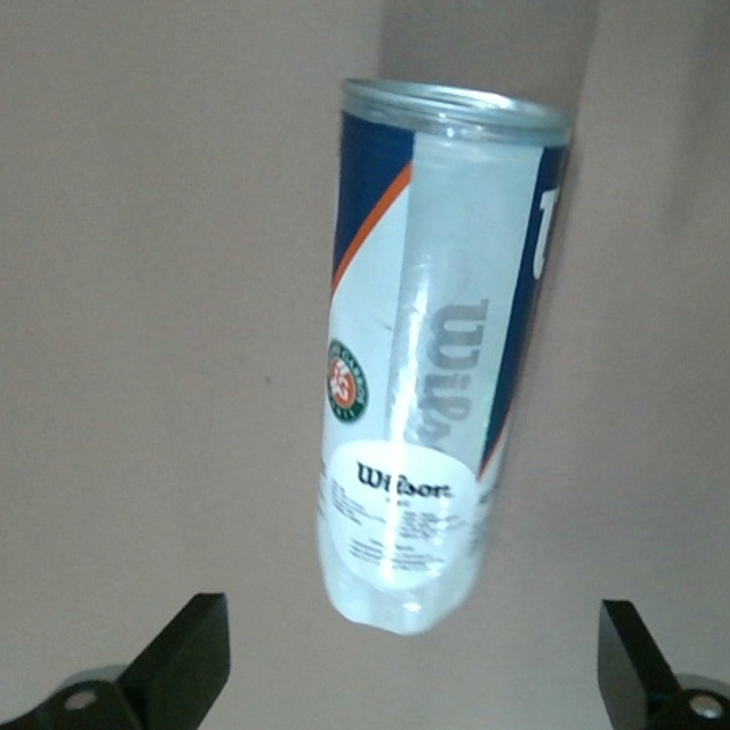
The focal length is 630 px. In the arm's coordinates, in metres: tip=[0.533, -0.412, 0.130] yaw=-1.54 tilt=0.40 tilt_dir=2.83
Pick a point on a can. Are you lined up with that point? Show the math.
Can: pixel (451, 169)
Where the gripper would land: (452, 479)
Offset right in the picture: about 0.003 m
Offset up in the picture: about 0.108 m
Picture right, in the arm's axes = (cos(yaw), sin(yaw)) = (cos(-1.54), sin(-1.54)) = (0.031, -1.000)
Picture up, in the arm's axes = (-sin(yaw), cos(yaw)) = (1.000, 0.031)
Move = offset right * picture right + offset up * picture up = 0.003 * (0.031, -1.000) + 0.108 * (1.000, 0.031) = (0.108, 0.000) m
Goal = tip + move = (0.533, -0.412) + (0.108, 0.000) = (0.641, -0.412) m
Distance to move = sqrt(0.108^2 + 0.000^2) = 0.108 m
Lined up (within 0.02 m)? 0.108 >= 0.02, so no
